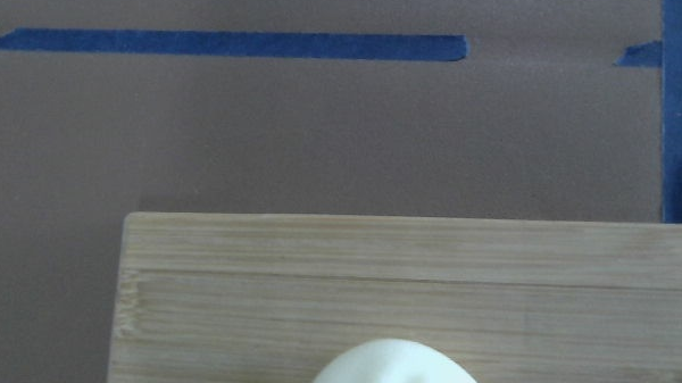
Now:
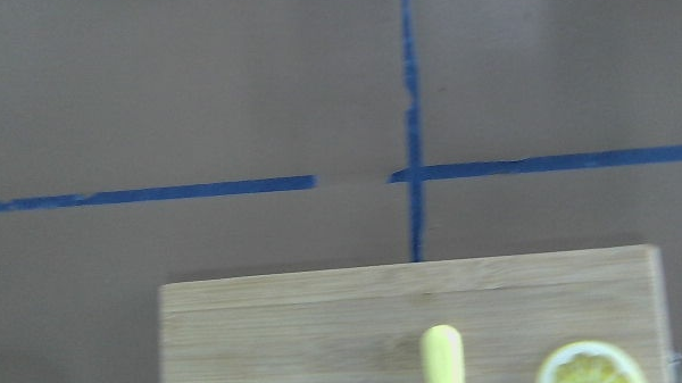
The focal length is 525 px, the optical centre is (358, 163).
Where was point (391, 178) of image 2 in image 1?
[624, 58]
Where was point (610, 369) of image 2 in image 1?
out of view
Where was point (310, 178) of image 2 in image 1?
[456, 42]
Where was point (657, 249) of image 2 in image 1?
out of view
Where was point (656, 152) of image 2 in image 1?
out of view
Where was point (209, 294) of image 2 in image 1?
[231, 242]
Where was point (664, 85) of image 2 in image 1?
out of view
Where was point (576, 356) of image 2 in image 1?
out of view
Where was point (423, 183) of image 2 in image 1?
out of view
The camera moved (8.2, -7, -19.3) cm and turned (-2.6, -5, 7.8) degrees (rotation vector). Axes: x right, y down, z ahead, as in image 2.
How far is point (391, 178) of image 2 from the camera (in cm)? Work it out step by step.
Same point in image 1: (624, 58)
Lens distortion: small
Corrected for the turn = (624, 58) rotated by (2.6, 5, -7.8) degrees = (668, -14)
Shift in x = 668 - 391 = 277 px
Pixels from centre = 668 - 358 = 310 px
Depth = (focal length × move right - pixels from centre × move ahead) / shift = (525 × 8.2 - 310 × (-19.3)) / 277 = (4305 - (-5983)) / 277 = 10288 / 277 = 37.1 cm
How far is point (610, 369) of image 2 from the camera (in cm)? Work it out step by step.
Same point in image 1: out of view, so can't triangulate
Depth by eye ≈ 30.6 cm
